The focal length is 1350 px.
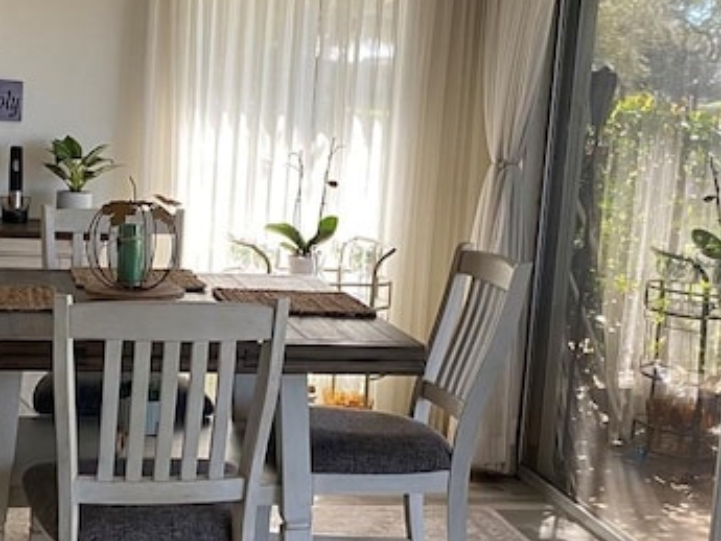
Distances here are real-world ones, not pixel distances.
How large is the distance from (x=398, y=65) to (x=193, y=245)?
105 centimetres

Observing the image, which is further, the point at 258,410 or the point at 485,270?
the point at 485,270

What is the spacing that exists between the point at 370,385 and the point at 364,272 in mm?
454

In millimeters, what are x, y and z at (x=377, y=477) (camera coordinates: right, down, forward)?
(40, 498, 3248)

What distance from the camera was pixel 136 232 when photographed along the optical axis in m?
3.37

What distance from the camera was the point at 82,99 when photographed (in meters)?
5.06

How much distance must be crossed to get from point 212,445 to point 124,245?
3.01ft

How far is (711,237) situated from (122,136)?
2237 millimetres

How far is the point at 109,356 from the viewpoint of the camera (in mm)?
2390

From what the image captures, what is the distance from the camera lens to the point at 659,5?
4434 millimetres

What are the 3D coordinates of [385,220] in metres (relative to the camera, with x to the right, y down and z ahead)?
(0.10, -0.20, 5.33)

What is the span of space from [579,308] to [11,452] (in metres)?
2.56

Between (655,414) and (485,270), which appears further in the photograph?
(655,414)

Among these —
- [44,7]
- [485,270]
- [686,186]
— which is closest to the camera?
[485,270]

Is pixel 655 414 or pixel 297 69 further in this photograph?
pixel 297 69

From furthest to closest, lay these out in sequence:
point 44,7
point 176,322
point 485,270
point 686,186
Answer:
point 44,7 → point 686,186 → point 485,270 → point 176,322

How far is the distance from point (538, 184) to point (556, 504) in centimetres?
119

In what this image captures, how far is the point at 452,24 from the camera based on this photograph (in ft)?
17.4

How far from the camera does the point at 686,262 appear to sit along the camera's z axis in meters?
4.20

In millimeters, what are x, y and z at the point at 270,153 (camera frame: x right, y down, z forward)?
(-347, -451, 5201)

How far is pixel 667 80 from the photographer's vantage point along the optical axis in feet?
14.3

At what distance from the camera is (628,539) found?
4.43 meters

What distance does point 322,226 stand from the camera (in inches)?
198
